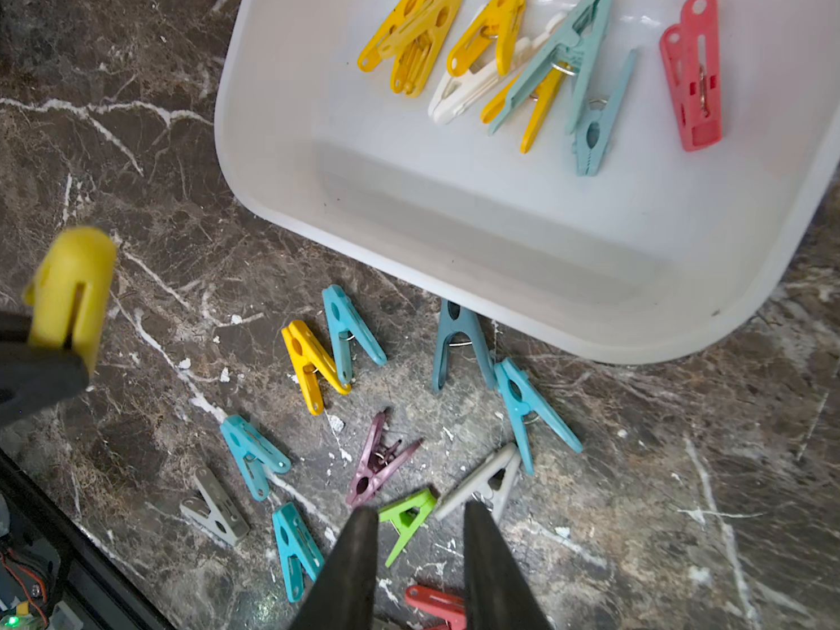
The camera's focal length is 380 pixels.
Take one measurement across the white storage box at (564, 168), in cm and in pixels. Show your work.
Physical size ≈ 23.7 cm
Endpoints: (221, 168), (835, 168)
Size in the image = 835 − 221 = 614 px
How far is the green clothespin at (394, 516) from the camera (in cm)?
21.3
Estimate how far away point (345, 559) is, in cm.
7.4
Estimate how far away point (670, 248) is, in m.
0.181
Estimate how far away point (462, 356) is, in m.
0.217
